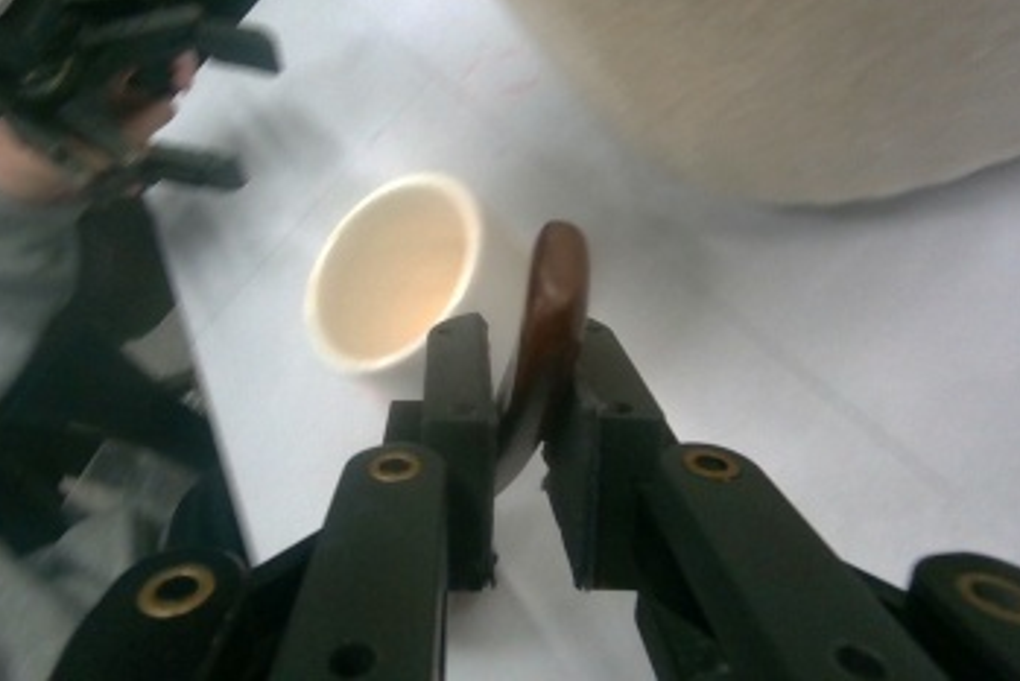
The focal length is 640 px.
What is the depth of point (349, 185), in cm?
33.0
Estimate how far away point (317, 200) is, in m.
0.34
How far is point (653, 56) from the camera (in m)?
0.13
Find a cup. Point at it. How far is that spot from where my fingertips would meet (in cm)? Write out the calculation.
Where the fingertips would meet: at (508, 366), depth ≈ 11.2 cm
Cup: at (396, 273), depth ≈ 20.9 cm
Ahead = object depth − fingertip depth = 20.9 − 11.2 = 9.7 cm
Right of the fingertips ≈ -2.9 cm
Down from the fingertips ≈ -2.5 cm
Straight-line distance = √(ahead² + right² + down²) = √(9.7² + (-2.9)² + (-2.5)²) = 10.4 cm
